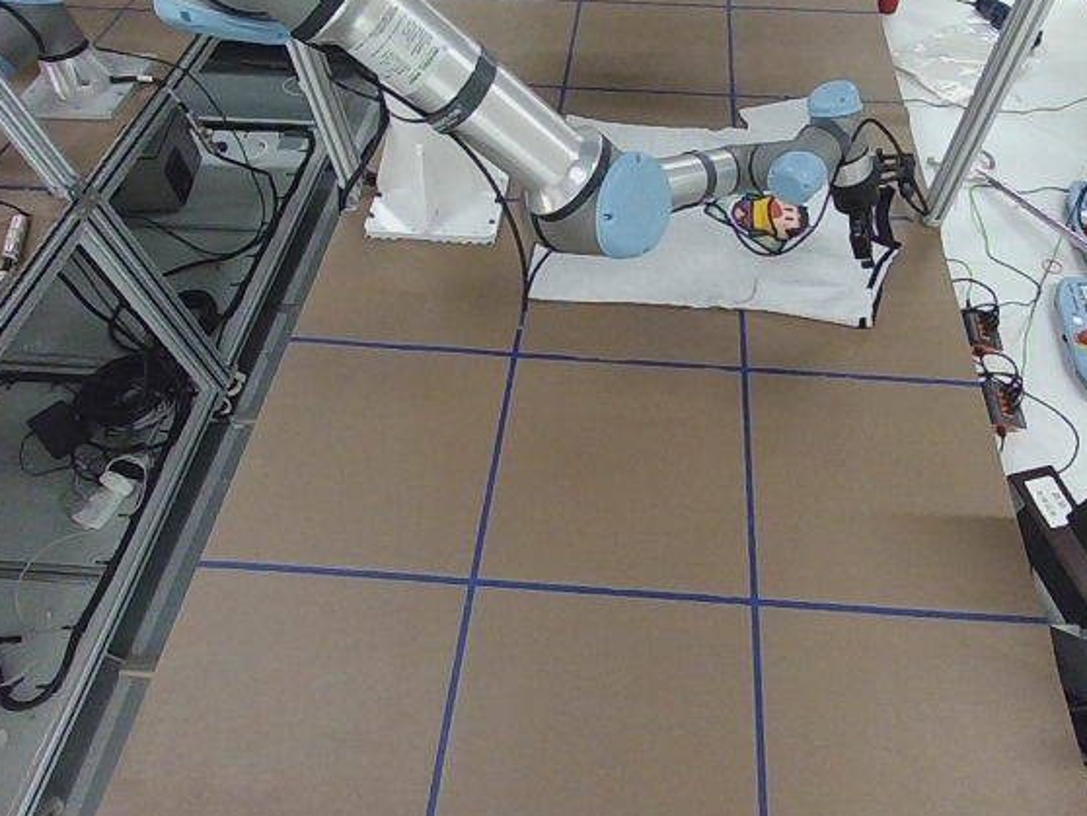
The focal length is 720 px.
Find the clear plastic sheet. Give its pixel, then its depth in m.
(949, 65), 1.958 m
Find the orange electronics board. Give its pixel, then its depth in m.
(984, 332), 1.380 m
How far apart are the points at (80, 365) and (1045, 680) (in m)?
2.460
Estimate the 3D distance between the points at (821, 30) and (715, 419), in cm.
125.2
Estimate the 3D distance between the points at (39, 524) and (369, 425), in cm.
130.7
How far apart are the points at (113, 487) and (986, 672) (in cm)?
199.5
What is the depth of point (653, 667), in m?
0.957
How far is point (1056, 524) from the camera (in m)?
1.106
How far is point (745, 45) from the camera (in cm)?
182.1
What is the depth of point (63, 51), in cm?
161.7
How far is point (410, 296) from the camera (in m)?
1.338
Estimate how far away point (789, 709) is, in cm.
92.7
